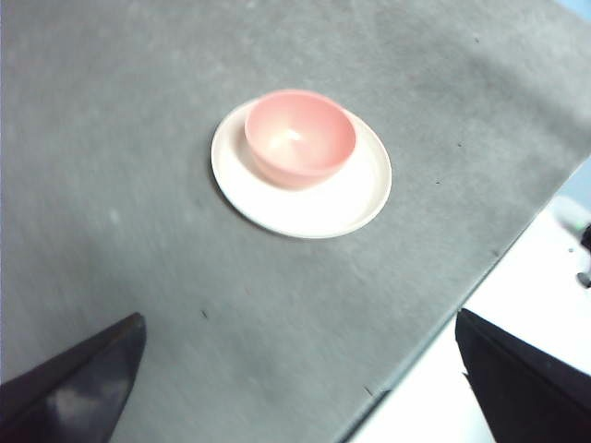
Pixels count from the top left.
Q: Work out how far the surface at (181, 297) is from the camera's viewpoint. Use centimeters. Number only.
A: 37.6
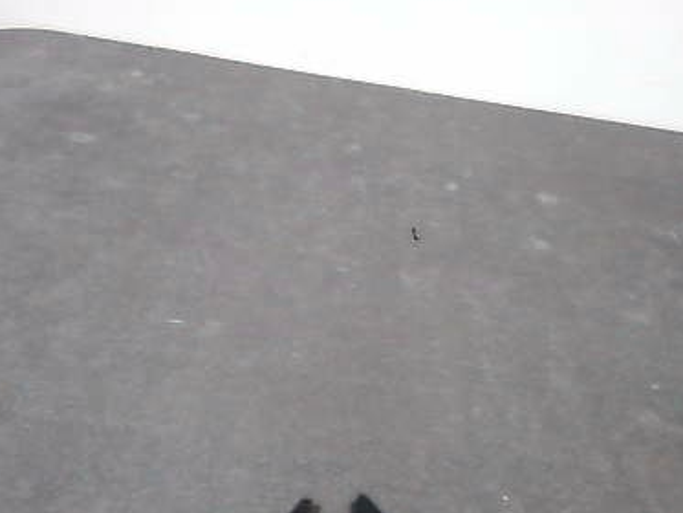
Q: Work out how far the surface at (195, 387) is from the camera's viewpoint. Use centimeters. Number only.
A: 32.6
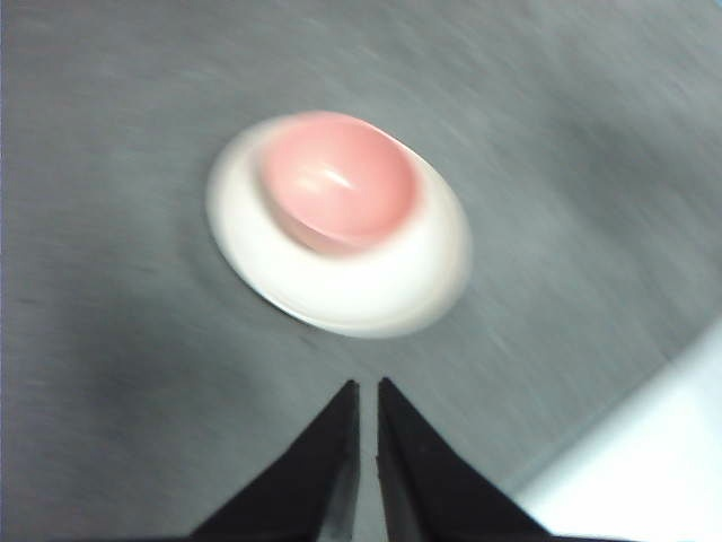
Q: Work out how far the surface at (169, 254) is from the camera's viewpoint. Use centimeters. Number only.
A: 37.6
